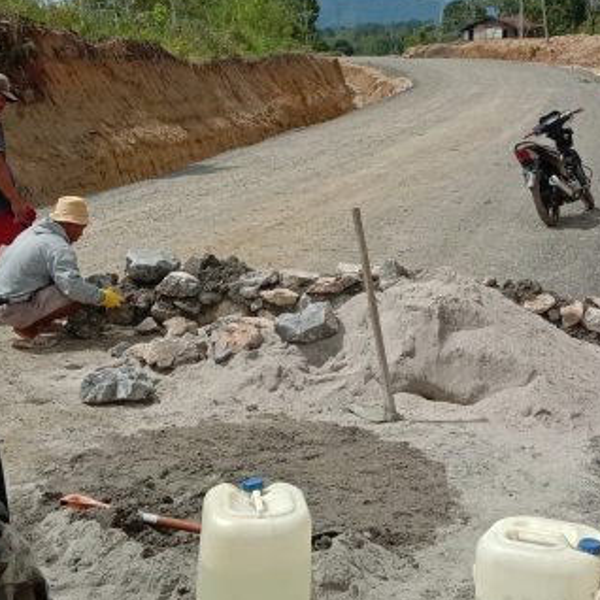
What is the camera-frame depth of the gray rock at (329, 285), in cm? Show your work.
Opposite edges: (305, 289), (362, 283)
True span across the line of sight ≈ 37.3 cm
Apparent span = √((362 − 305)² + (289 − 283)²) = 57 px
Focal length ≈ 1050 px
Distance = focal length × true span / apparent span = 1050 × 37.3 / 57 = 687.1 cm
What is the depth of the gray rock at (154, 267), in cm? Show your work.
Opposite edges: (123, 266), (178, 266)
True span across the line of sight ≈ 37.7 cm
Apparent span = 178 − 123 = 55 px
Distance = focal length × true span / apparent span = 1050 × 37.7 / 55 = 719.7 cm
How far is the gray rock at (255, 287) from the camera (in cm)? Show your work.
Opposite edges: (231, 286), (278, 282)
True span across the line of sight ≈ 31.4 cm
Apparent span = √((278 − 231)² + (286 − 282)²) = 47 px
Distance = focal length × true span / apparent span = 1050 × 31.4 / 47 = 701.5 cm
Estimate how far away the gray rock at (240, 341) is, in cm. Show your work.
Opposite edges: (209, 349), (262, 325)
True span across the line of sight ≈ 35.3 cm
Apparent span = √((262 − 209)² + (349 − 325)²) = 58 px
Distance = focal length × true span / apparent span = 1050 × 35.3 / 58 = 639.1 cm
